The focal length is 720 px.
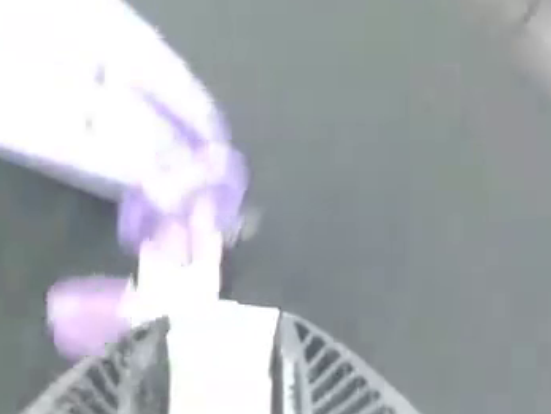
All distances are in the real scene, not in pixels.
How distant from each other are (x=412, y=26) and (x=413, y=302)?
14.8 centimetres

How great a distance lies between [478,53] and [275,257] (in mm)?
165

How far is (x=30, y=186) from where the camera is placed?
292mm

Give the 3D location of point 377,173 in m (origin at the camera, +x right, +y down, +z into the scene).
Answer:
(0.048, -0.016, 0.338)

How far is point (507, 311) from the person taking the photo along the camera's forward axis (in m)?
0.33

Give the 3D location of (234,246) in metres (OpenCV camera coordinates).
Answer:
(-0.018, 0.017, 0.304)

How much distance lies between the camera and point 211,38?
1.122 feet

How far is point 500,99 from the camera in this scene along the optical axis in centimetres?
37.5

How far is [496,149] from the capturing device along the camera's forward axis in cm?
36.2

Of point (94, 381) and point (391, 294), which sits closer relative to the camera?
point (94, 381)

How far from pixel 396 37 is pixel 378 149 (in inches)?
2.62

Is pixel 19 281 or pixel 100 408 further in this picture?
pixel 19 281

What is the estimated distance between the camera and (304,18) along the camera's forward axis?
36.0cm

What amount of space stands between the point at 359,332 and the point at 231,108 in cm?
11.6

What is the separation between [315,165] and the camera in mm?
331

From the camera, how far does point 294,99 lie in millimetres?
342

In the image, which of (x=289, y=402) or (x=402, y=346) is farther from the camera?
(x=402, y=346)

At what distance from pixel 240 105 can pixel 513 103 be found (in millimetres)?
146

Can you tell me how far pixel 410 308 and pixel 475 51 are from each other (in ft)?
0.49

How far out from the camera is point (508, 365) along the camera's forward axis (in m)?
0.32

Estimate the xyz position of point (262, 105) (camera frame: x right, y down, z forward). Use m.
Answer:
(-0.006, -0.047, 0.336)
